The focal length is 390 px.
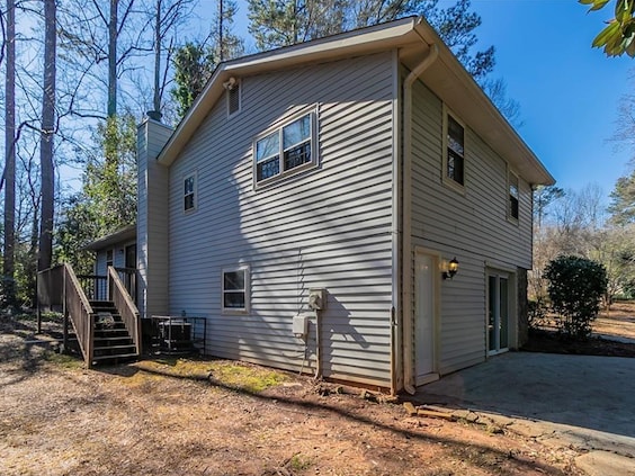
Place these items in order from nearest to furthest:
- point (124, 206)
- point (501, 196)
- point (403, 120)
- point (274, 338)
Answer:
point (403, 120), point (274, 338), point (501, 196), point (124, 206)

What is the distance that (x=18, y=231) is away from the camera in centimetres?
2233

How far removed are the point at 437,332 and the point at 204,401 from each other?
3.82 m

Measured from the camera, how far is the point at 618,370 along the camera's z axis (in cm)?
725

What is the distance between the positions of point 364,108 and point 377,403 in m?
4.31

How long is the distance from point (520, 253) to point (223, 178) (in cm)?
819

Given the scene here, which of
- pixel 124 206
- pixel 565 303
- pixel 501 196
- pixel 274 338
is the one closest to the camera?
pixel 274 338

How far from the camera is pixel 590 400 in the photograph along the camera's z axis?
17.6 ft

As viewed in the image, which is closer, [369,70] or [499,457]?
[499,457]

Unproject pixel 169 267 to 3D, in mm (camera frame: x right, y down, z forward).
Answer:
(-4148, 817, 10696)

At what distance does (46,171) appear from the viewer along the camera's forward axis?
15.8m

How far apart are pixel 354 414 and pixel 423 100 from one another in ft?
16.0

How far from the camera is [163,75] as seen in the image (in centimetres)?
2013

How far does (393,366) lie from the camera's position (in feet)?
17.6

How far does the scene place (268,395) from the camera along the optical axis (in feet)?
18.8

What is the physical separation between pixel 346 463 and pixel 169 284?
8.30 meters

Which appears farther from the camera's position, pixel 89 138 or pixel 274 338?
pixel 89 138

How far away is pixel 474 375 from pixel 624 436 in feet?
8.99

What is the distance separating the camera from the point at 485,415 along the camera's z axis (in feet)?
15.4

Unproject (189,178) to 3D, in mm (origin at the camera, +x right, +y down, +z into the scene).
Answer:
(-3421, -1597, 10244)

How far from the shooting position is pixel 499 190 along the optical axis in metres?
9.51

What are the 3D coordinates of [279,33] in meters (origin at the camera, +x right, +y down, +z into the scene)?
(-1.59, -8.61, 16.26)
